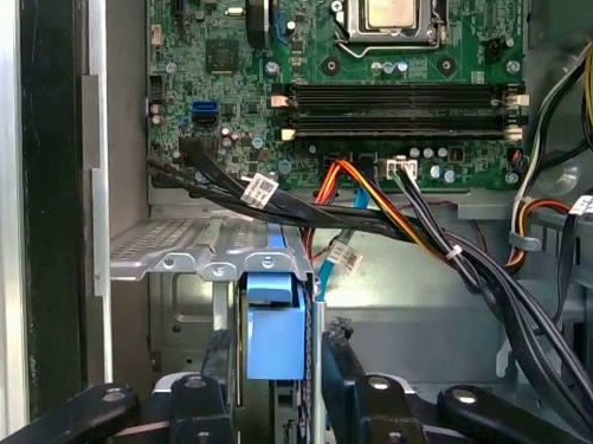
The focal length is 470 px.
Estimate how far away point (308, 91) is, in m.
0.30
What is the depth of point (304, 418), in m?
0.18
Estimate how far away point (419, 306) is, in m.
0.33
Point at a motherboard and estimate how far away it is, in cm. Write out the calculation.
Location: (337, 15)
Edges: (150, 33), (522, 33)
Span in pixels = 522 - 150 = 372 px
Actual span ~ 24.4 cm
Depth = focal length * actual span / span in pixels = 470 * 24.4 / 372 = 30.8 cm
